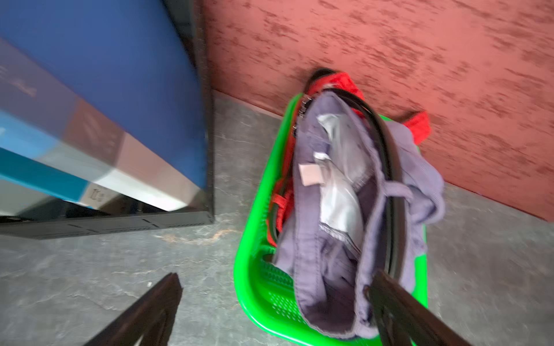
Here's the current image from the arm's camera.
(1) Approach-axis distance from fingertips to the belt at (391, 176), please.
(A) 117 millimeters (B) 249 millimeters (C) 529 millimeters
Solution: A
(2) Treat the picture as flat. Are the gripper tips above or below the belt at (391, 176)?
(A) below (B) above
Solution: A
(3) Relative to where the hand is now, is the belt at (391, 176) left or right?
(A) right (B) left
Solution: A
